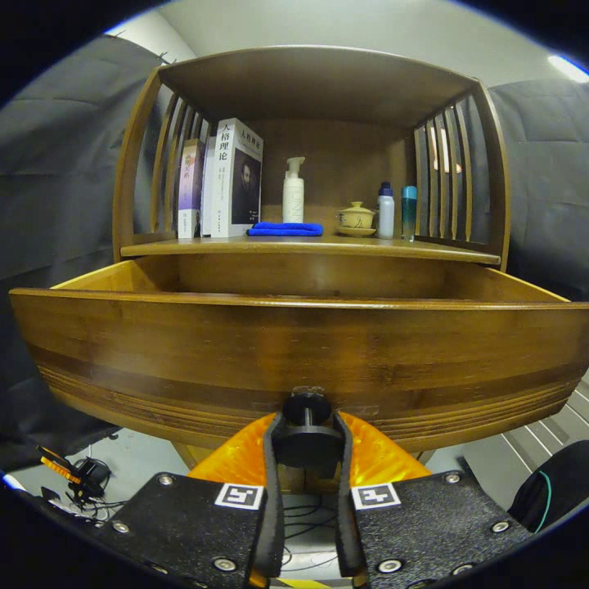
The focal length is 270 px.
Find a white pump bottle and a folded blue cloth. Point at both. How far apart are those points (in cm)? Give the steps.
White pump bottle: at (292, 192), depth: about 50.2 cm
Folded blue cloth: at (285, 230), depth: about 48.3 cm
Difference in the image plane: about 10.3 cm
Depth difference = 50.2 - 48.3 = 1.9 cm
Straight-line distance = sqrt(difference in the image plane^2 + depth difference^2) = sqrt(10.3^2 + 1.9^2) = 10.5 cm
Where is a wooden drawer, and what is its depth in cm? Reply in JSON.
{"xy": [309, 344], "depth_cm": 13.9}
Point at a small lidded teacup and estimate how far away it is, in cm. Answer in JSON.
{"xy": [357, 218], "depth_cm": 50.1}
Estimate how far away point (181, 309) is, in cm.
13.4
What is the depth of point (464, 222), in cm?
39.4
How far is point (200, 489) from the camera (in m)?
0.062
